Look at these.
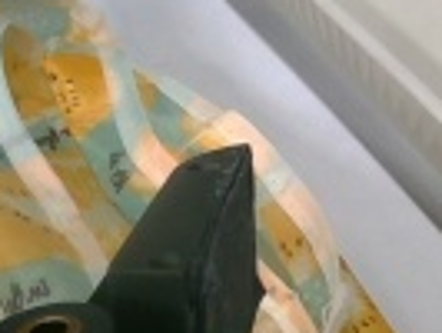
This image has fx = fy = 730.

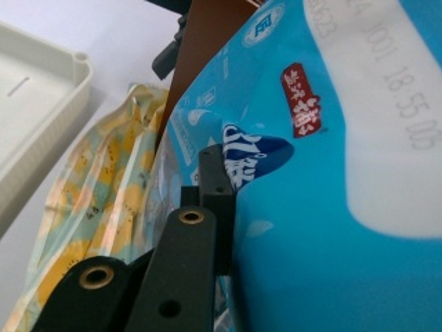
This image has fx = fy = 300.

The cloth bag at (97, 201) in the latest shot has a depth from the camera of 208 mm.
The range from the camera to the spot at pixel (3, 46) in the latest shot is 307 mm.
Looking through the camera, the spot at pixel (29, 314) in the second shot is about 161 mm away.
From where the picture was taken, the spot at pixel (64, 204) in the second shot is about 200 mm away.
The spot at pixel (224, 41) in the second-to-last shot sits 276 mm from the camera.
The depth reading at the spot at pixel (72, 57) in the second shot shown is 304 mm.
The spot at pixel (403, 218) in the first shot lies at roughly 208 mm from the camera.
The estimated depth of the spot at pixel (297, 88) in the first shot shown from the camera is 251 mm.
